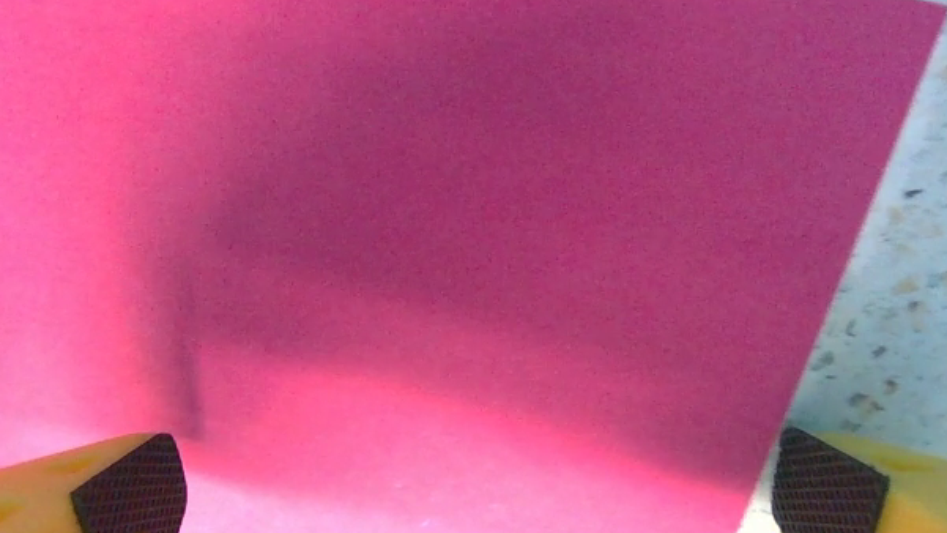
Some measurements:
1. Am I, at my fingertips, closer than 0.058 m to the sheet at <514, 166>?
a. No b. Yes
b
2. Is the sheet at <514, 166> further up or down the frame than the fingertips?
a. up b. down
a
